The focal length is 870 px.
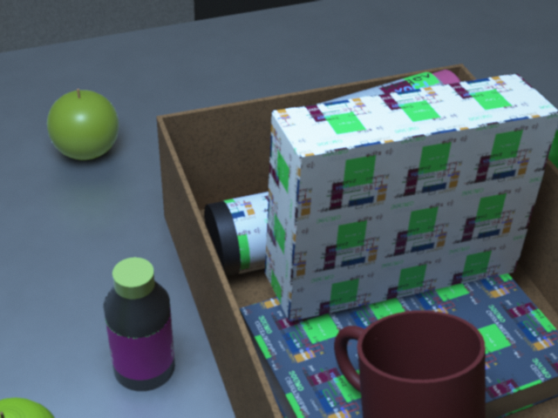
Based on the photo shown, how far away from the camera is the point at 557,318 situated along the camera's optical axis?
76.0cm

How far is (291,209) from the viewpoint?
25.02 inches

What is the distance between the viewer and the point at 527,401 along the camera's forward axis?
684mm

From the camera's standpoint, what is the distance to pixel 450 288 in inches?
29.12

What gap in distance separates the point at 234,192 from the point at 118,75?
272 mm

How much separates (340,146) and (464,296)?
0.672 feet

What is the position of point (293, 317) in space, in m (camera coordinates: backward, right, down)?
(-0.694, 0.011, 0.086)

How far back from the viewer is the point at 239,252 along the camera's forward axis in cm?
74.6

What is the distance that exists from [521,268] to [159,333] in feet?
1.137

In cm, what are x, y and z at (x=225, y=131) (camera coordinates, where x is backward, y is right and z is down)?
(-79.7, -4.9, -7.1)

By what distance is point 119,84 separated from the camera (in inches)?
39.93

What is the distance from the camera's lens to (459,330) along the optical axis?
1.982 ft

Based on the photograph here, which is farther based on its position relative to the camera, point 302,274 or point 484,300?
point 484,300

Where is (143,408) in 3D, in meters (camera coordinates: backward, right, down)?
(-0.680, -0.106, 0.156)

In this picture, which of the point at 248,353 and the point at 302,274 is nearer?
the point at 248,353

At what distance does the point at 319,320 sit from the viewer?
709 millimetres

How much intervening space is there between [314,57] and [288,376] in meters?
0.514

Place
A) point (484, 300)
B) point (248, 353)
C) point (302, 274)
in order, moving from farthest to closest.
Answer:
point (484, 300) > point (302, 274) > point (248, 353)

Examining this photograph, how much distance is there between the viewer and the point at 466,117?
0.644m

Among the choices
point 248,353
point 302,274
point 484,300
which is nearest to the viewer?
point 248,353

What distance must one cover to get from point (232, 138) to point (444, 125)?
0.236 metres

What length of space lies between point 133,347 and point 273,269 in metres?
0.131
